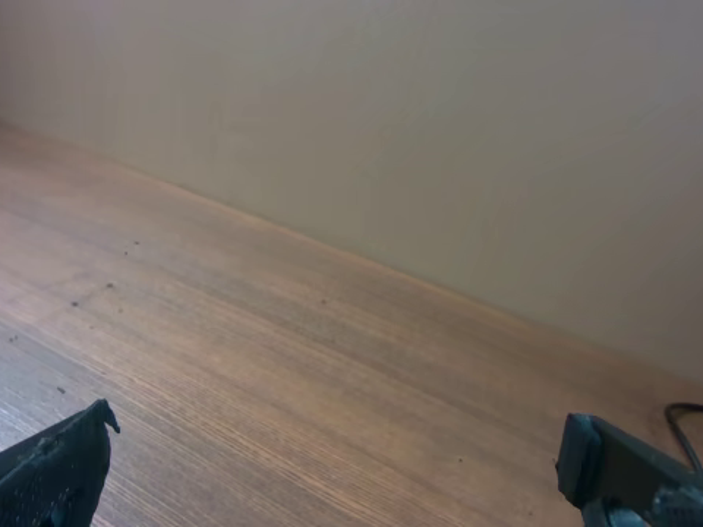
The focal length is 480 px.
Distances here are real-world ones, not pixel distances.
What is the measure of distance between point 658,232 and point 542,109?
188mm

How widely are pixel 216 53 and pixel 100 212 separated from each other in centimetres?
27.2

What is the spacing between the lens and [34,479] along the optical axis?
7.1cm

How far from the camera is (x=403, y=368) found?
0.45 meters

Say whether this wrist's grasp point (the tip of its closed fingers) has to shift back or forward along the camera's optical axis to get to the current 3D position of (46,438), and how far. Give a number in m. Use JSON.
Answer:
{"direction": "back", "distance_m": 0.019}

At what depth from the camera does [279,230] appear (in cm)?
68.3

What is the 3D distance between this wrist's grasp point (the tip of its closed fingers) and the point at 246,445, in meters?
0.26

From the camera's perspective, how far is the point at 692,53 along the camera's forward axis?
472 mm

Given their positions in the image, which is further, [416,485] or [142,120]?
[142,120]

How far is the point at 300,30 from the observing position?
0.61 m

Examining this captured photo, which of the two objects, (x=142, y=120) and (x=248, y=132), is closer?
(x=248, y=132)

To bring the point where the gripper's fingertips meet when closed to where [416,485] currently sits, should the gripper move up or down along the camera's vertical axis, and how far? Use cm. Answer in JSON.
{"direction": "down", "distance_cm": 12.0}

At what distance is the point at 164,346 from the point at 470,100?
429 mm

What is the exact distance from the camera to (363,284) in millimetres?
595

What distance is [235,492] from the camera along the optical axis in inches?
11.47

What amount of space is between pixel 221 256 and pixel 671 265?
20.40 inches

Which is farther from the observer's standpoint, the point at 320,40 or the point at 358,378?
the point at 320,40

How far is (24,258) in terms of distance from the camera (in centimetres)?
46.7

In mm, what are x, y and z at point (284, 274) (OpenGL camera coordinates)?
(-80, -13, -570)

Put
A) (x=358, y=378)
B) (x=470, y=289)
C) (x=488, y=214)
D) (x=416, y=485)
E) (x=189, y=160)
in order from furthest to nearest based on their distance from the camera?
1. (x=189, y=160)
2. (x=470, y=289)
3. (x=488, y=214)
4. (x=358, y=378)
5. (x=416, y=485)

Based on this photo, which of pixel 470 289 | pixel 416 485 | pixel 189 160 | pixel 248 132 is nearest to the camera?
pixel 416 485

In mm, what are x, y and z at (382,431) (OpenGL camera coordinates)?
(24, -131, -371)

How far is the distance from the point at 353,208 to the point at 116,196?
333mm

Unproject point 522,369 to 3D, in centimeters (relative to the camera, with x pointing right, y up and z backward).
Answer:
(17.8, -11.1, -49.9)

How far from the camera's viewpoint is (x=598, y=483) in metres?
0.09

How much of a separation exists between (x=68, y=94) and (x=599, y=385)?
892 millimetres

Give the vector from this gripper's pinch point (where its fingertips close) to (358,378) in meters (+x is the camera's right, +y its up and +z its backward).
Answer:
(0.008, -0.067, -0.327)
